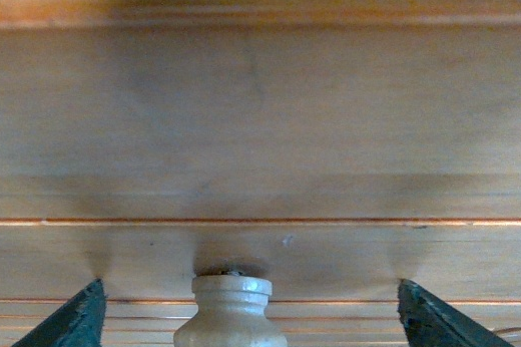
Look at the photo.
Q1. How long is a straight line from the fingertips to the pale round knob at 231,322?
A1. 14 mm

